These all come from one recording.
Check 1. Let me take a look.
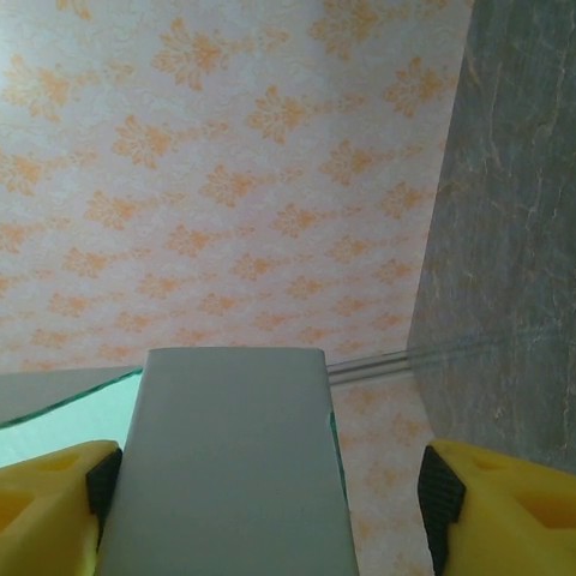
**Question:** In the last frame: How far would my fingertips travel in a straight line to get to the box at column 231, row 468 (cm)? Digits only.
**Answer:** 1.0

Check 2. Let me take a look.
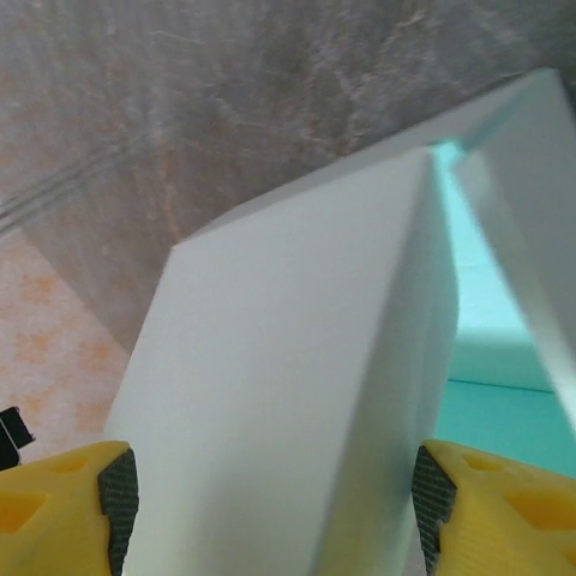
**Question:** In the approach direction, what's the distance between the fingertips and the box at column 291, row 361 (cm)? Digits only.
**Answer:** 1.6

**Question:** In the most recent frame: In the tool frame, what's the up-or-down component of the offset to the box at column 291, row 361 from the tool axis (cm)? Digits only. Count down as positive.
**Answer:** -1.3

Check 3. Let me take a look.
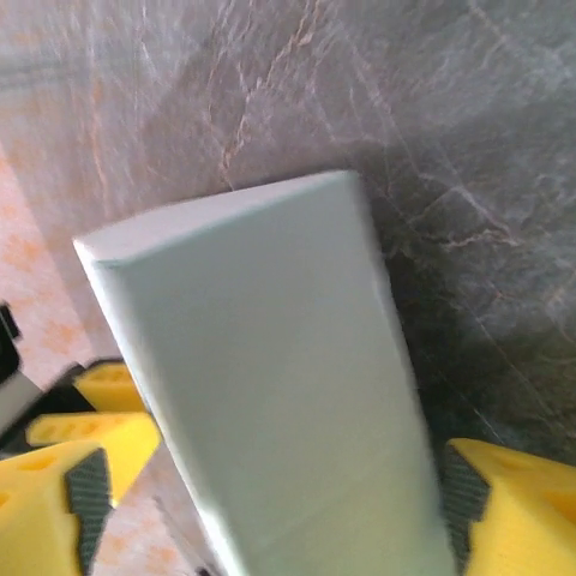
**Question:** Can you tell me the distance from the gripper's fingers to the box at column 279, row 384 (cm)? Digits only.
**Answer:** 1.9

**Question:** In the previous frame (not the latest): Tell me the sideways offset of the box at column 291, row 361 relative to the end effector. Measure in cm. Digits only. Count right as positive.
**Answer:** 0.4

